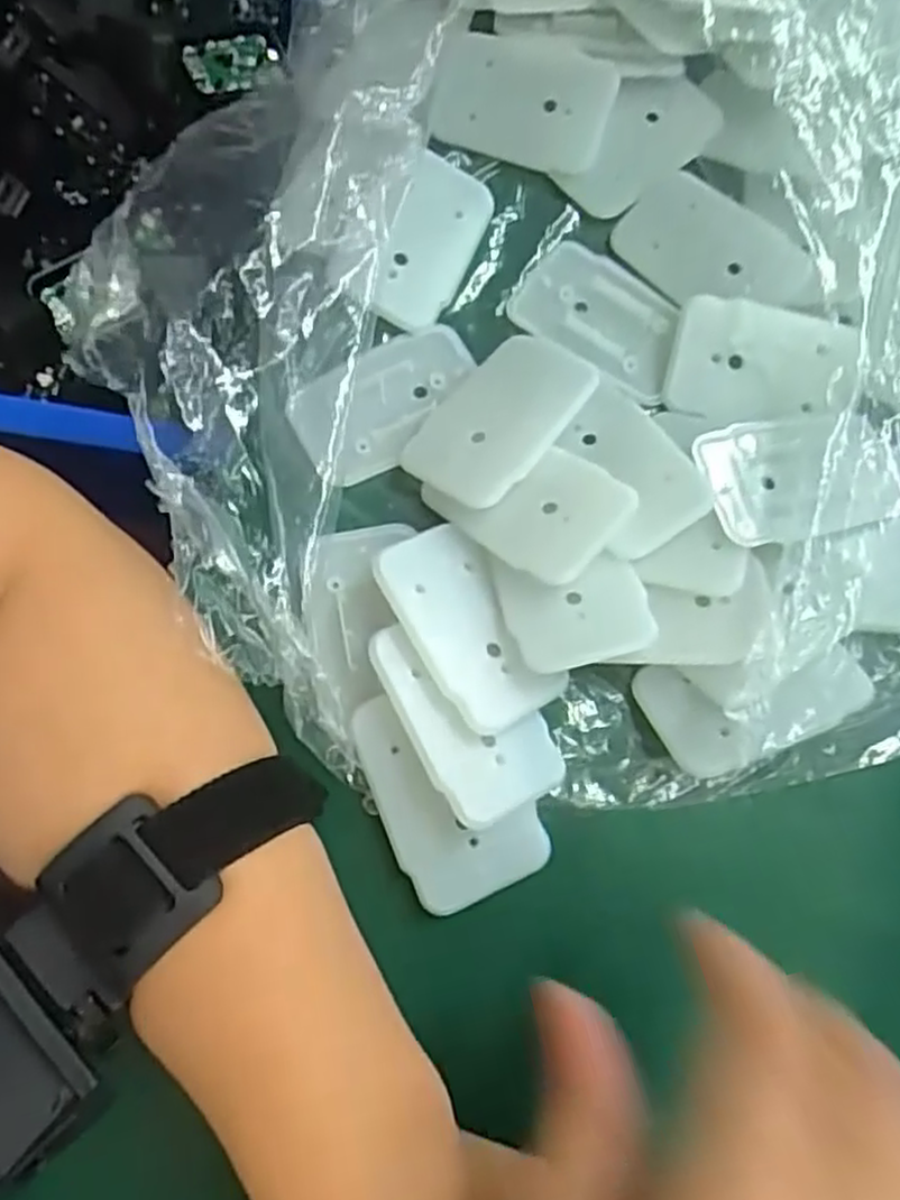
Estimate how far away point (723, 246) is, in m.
0.299
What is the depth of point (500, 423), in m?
0.279
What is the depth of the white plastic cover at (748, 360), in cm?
28.7
